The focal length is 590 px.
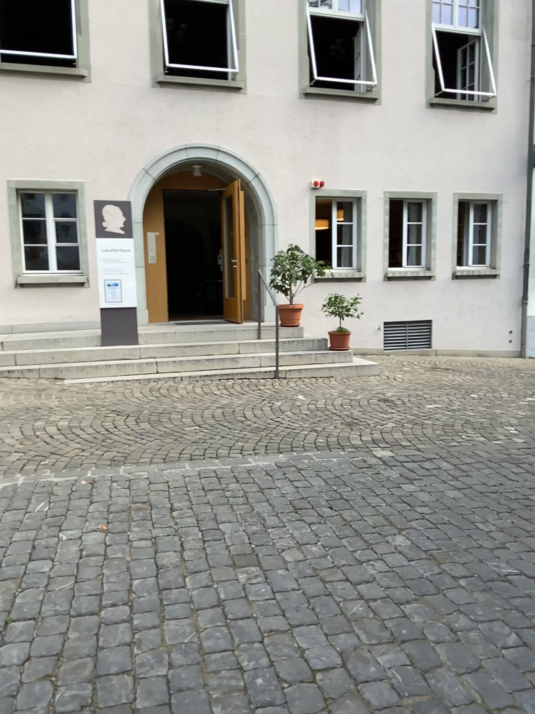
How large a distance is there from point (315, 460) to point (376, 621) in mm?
2353

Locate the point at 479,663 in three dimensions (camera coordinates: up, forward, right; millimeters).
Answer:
(-1124, 2152, 767)

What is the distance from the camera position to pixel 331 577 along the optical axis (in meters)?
2.77

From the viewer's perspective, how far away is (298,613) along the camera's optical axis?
2.45 m

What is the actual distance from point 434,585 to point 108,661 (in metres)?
1.45

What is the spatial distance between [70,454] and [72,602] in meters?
2.29

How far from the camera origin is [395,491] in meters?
4.03

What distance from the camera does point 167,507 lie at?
11.9 ft

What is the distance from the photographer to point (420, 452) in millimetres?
4996

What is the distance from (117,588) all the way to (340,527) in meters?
1.31

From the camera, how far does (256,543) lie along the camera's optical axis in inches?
123

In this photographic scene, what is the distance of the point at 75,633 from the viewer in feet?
7.56

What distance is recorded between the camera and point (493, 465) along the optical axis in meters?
4.63

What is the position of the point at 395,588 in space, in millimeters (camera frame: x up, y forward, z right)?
(-1054, 2668, 574)

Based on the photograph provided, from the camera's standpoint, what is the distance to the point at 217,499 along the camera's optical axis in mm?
3807

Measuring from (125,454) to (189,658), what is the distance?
8.93 feet

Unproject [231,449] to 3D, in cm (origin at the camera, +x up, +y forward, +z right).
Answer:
(-79, 498, -31)
